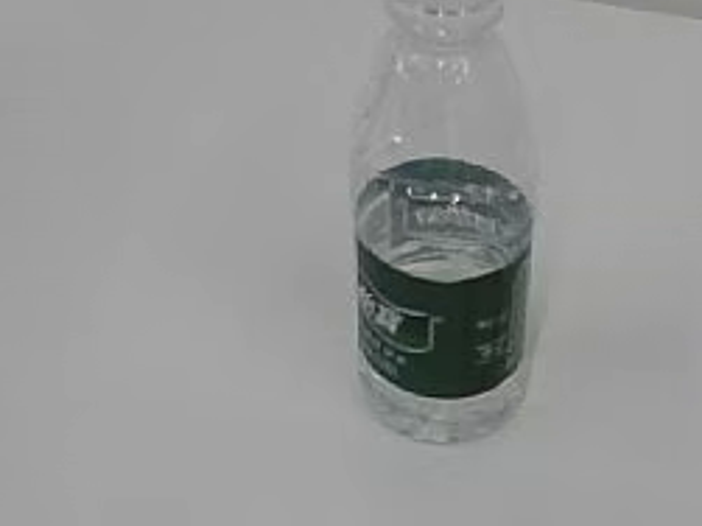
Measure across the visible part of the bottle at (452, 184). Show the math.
Physical size: about 5.6 cm
Opposite edges: (353, 184), (535, 184)
Size in pixels = 535 - 353 = 182 px
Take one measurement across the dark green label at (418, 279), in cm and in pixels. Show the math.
Physical size: about 5.4 cm
Opposite edges: (359, 279), (527, 279)
Size in pixels = 527 - 359 = 168 px
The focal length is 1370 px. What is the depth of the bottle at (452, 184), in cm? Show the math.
Distance = focal length * physical size / size in pixels = 1370 * 5.6 / 182 = 42.2 cm
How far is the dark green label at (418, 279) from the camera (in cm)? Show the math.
Distance = focal length * physical size / size in pixels = 1370 * 5.4 / 168 = 44.0 cm
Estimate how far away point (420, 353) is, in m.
0.445
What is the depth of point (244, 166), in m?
0.577
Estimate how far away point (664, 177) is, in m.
0.593
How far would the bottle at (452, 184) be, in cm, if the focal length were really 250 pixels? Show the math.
Distance = focal length * physical size / size in pixels = 250 * 5.6 / 182 = 7.7 cm
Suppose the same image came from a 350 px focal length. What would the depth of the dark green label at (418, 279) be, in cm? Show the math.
Distance = focal length * physical size / size in pixels = 350 * 5.4 / 168 = 11.3 cm
